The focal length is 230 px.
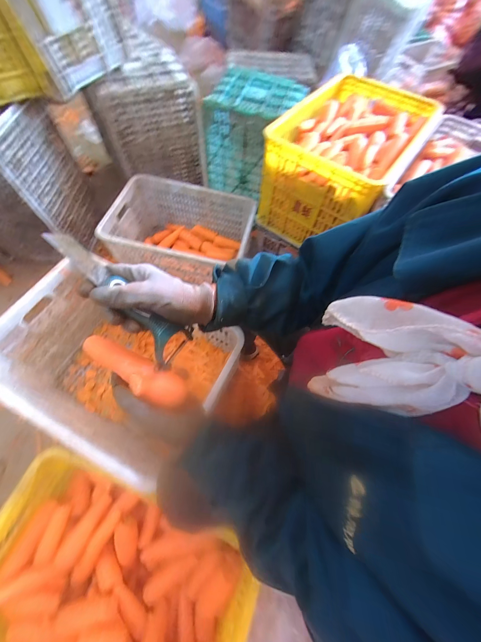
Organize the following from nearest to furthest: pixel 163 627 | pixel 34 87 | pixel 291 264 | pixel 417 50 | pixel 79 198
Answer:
pixel 291 264 < pixel 163 627 < pixel 34 87 < pixel 79 198 < pixel 417 50

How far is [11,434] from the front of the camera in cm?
83.8

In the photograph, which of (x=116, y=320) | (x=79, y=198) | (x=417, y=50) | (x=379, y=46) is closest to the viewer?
(x=116, y=320)

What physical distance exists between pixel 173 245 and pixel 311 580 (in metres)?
1.138

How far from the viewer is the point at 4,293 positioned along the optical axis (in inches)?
43.93

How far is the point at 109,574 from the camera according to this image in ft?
1.771

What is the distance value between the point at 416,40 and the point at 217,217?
1.900m

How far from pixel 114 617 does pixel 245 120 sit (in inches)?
56.66

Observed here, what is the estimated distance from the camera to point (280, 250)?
0.923m

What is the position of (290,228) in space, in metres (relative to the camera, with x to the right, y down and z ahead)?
(0.178, -0.326, 0.822)

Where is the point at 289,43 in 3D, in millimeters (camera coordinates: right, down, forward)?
(279, -1588, 1336)

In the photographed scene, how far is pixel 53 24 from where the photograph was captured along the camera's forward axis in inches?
30.73

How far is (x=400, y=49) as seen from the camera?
1356 mm

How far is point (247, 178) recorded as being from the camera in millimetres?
987

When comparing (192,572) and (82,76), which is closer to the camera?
(192,572)

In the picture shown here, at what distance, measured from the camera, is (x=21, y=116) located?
0.792 m

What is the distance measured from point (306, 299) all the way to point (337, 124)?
2.491 ft

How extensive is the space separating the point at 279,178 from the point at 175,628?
3.903ft

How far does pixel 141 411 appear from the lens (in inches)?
11.01

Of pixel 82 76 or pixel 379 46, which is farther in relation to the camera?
pixel 379 46

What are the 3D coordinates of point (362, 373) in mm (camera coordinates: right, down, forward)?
(91, 39, 174)

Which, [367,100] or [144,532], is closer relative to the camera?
[144,532]

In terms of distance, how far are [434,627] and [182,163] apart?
140.5 centimetres
